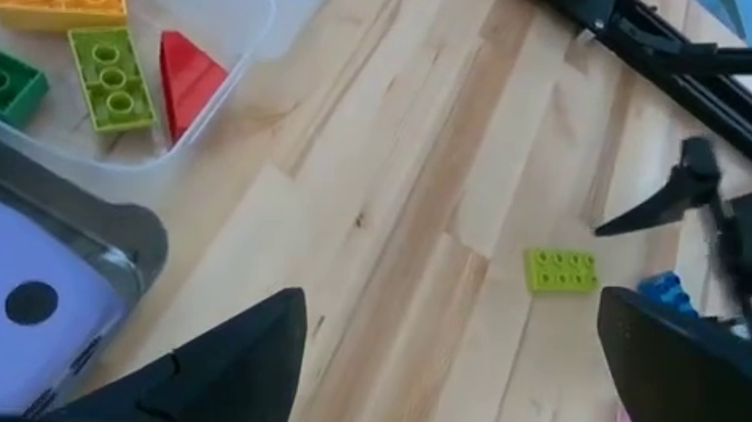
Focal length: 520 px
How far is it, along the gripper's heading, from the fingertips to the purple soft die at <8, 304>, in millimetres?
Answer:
~71 mm
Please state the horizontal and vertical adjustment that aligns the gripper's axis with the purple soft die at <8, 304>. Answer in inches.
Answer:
left 6.4 in, down 1.6 in
